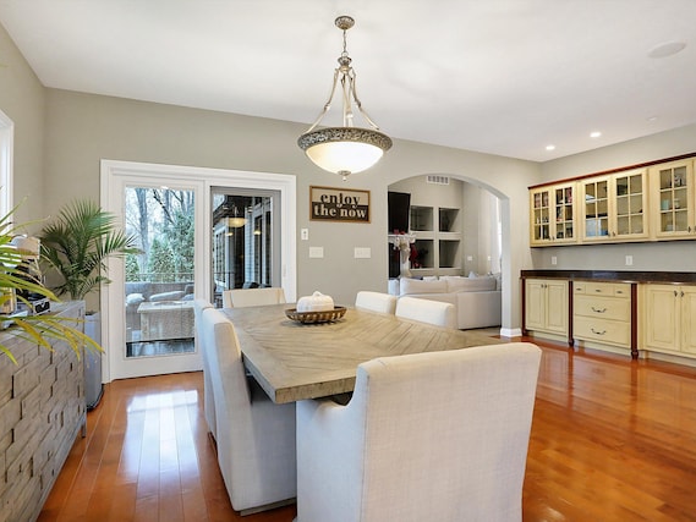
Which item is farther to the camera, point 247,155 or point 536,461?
point 247,155

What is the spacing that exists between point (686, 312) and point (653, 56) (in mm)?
2552

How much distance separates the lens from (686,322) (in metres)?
3.96

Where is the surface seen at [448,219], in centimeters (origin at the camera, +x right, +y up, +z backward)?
(237, 98, -945)

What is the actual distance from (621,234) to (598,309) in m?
0.95

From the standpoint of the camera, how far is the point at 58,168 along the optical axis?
3.38 m

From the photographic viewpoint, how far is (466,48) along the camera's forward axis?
109 inches

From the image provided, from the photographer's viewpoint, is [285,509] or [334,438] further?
[285,509]

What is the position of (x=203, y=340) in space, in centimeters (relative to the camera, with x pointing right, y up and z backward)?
(-72, -39, -200)

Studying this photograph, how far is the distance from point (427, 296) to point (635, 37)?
12.3 ft

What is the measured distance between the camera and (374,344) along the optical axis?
1.72 m

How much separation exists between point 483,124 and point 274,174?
2278 millimetres

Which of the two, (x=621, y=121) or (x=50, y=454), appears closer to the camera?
(x=50, y=454)

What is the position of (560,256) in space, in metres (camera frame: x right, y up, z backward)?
(3.04, 0.07, -5.71)

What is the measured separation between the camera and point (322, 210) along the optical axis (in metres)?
4.39

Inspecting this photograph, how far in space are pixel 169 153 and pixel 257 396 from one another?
2851 millimetres

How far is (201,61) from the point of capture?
9.67 ft

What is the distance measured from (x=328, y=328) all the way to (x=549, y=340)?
4.31 meters

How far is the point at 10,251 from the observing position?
967 mm

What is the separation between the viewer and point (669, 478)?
6.38ft

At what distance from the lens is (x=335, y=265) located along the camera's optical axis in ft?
14.7

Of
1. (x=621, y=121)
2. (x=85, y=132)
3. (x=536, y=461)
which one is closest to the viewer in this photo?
(x=536, y=461)

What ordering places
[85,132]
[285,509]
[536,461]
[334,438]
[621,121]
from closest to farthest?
[334,438] → [285,509] → [536,461] → [85,132] → [621,121]
